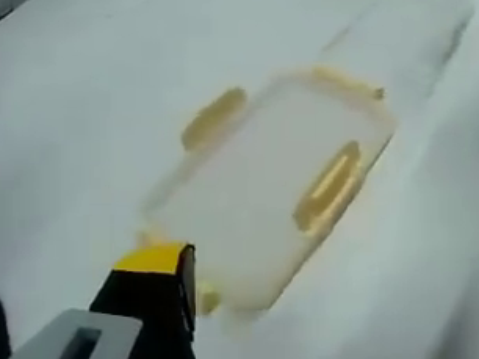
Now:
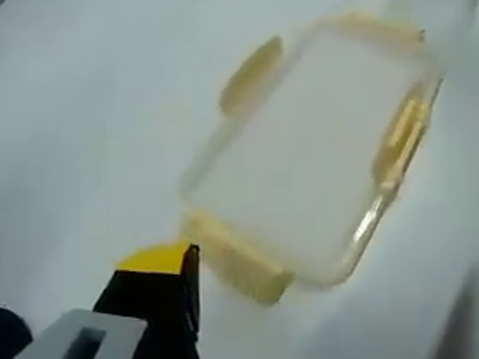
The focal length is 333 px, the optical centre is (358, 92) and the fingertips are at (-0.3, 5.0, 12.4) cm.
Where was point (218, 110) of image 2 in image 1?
[181, 145]
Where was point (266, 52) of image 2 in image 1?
[228, 100]
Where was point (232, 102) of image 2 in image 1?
[194, 140]
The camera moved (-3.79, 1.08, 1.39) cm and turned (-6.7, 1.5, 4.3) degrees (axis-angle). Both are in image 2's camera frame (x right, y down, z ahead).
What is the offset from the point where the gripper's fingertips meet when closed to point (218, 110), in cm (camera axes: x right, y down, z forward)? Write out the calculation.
Same point in image 1: (181, 145)
Lens distortion: too large to triangulate
Depth ≈ 21.0 cm
Right of the camera ≈ -9.4 cm
Down from the camera ≈ 1.2 cm
From the fingertips = (right, down, depth) − fingertips = (-9.4, 1.2, 21.0) − (-0.3, 5.0, 12.4) = (-9.1, -3.8, 8.6) cm
Would closing now pinch that exact spot? no
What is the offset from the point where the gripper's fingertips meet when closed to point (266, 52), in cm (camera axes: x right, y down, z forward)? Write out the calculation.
Same point in image 1: (228, 100)
Lens distortion: too large to triangulate
Depth ≈ 20.5 cm
Right of the camera ≈ -5.8 cm
Down from the camera ≈ -2.6 cm
From the fingertips = (right, down, depth) − fingertips = (-5.8, -2.6, 20.5) − (-0.3, 5.0, 12.4) = (-5.5, -7.6, 8.1) cm
Would closing now pinch that exact spot? no
